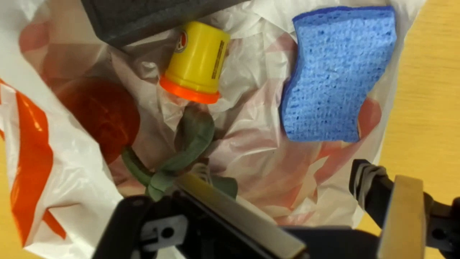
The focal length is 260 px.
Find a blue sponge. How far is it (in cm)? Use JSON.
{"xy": [337, 75], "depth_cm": 21.4}
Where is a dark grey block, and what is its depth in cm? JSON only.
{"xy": [144, 17], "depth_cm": 17.4}
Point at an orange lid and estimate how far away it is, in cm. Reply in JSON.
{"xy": [191, 91], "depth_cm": 20.6}
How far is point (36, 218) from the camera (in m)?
0.203
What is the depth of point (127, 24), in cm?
17.5
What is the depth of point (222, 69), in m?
0.239
